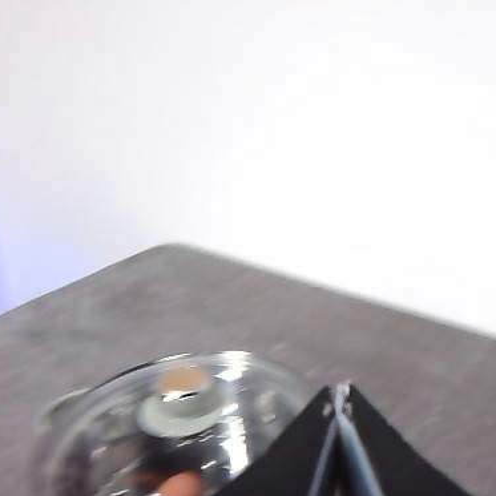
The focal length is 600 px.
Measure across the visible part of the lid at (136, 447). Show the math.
Real span ≈ 23.0 cm
Opposite edges: (39, 485), (305, 383)
Span in pixels = sqrt((305 - 39)^2 + (485 - 383)^2) = 285 px
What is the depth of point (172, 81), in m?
1.015
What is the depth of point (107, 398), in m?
0.553
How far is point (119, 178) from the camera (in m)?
1.187
